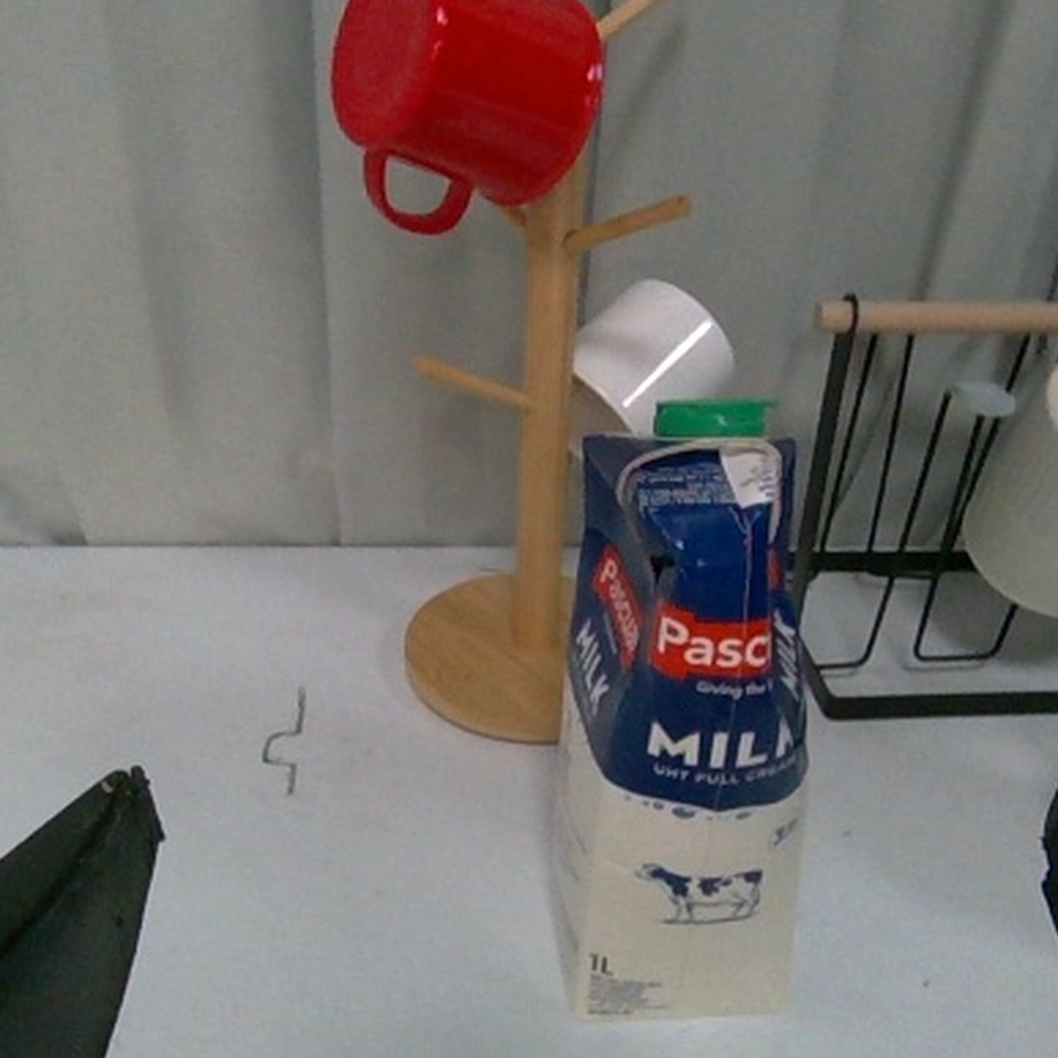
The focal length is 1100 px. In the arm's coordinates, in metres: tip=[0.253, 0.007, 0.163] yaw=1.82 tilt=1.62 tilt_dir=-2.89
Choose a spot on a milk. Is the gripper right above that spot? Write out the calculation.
Milk: at (687, 714)
Where the gripper would land: below the image
Error right in the image ≈ 0.047 m
Error up in the image ≈ 0.148 m
Image right, in the arm's axes = (cos(yaw), sin(yaw)) = (cos(1.82), sin(1.82)) = (-0.247, 0.969)
Image up, in the arm's axes = (-sin(yaw), cos(yaw)) = (-0.969, -0.247)
Move = error right * image right + error up * image up = 0.047 * (-0.247, 0.969) + 0.148 * (-0.969, -0.247) = (-0.155, 0.009) m
New position = tip + move = (0.253, 0.007) + (-0.155, 0.009) = (0.098, 0.016) m
Distance to move = sqrt((-0.155)^2 + 0.009^2) = 0.155 m
Lined up (within 0.02 m)? 0.155 >= 0.02, so no
